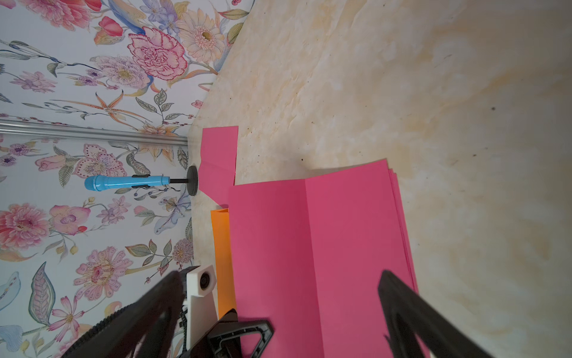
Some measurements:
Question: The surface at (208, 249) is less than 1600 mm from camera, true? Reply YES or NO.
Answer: YES

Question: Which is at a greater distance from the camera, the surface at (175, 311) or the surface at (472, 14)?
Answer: The surface at (472, 14)

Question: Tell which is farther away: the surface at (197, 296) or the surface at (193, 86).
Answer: The surface at (193, 86)

